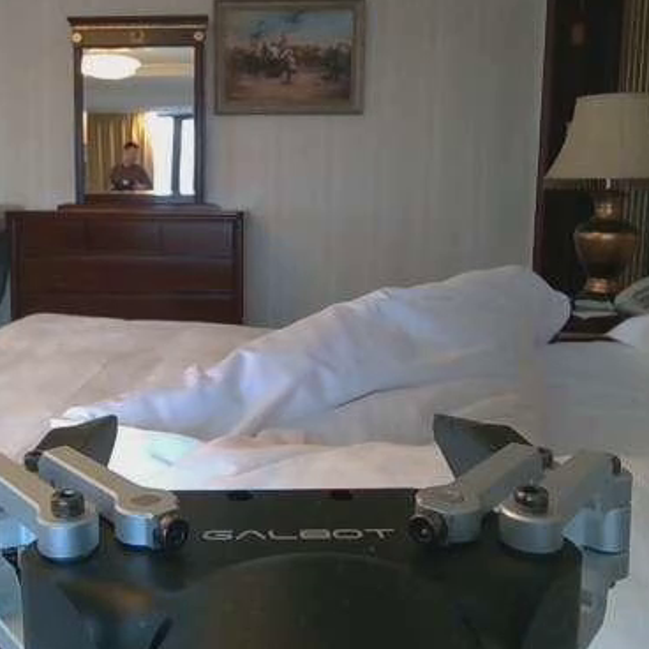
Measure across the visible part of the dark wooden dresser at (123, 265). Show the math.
Real size ~ 107.6 cm
Edges: (11, 265), (242, 265)
Apparent size = 242 - 11 = 231 px
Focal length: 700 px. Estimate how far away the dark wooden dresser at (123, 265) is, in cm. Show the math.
Depth = focal length * real size / apparent size = 700 * 107.6 / 231 = 326.1 cm
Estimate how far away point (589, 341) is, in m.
1.82
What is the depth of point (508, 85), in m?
3.46
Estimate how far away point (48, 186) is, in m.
3.61
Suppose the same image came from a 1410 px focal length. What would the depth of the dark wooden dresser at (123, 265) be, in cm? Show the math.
Depth = focal length * real size / apparent size = 1410 * 107.6 / 231 = 656.8 cm
